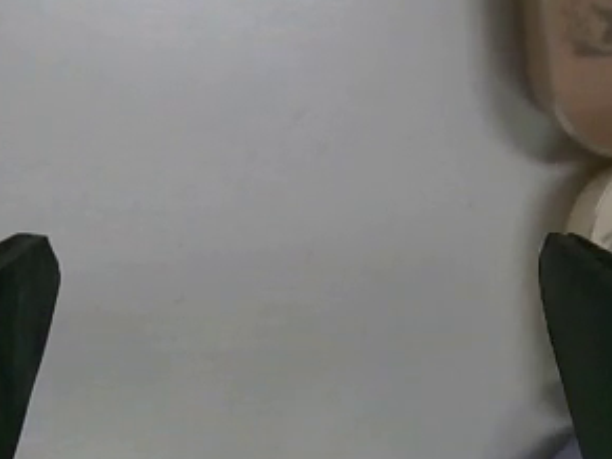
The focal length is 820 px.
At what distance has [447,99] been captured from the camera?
37.3 cm

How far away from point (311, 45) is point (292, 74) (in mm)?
15

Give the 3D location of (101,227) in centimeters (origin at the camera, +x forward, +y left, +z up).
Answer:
(31.5, 7.8, 0.1)

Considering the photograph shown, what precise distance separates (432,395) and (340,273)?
0.081m

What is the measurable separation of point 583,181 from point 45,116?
0.870ft

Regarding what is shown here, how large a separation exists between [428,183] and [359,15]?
83 mm

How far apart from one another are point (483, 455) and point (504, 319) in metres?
0.069

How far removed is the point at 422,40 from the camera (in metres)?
0.362

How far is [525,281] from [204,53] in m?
0.198

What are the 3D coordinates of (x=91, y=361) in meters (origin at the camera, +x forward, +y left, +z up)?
(0.322, 0.082, -0.050)

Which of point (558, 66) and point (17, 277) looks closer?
point (17, 277)

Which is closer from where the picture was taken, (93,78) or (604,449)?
(604,449)

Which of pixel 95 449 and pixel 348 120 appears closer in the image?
pixel 95 449

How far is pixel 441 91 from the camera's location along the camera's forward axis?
370mm

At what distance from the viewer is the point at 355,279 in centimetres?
36.7

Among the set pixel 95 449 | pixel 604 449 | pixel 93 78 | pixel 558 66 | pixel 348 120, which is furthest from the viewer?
pixel 558 66

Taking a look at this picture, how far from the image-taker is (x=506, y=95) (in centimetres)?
38.7

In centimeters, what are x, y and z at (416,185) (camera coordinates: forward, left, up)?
(37.3, -5.0, 2.0)

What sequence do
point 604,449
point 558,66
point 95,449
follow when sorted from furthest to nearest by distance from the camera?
point 558,66, point 95,449, point 604,449

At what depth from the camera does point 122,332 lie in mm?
326

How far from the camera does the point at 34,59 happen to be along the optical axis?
294mm

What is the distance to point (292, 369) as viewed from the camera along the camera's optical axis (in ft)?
1.183

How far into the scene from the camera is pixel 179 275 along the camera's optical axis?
332mm
